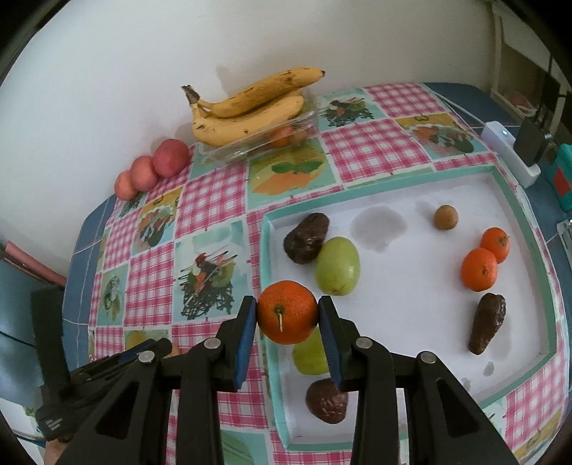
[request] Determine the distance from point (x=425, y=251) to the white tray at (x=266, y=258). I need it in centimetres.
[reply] 15.8cm
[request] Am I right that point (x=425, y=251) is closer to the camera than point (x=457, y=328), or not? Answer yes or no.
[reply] no
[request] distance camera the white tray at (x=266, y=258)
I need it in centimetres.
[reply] 21.2cm
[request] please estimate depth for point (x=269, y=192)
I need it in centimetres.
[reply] 27.2cm
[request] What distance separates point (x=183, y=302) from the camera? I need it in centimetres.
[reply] 25.2cm
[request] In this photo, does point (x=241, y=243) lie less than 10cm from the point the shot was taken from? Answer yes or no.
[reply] no
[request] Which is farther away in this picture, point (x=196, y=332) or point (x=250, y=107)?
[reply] point (x=250, y=107)
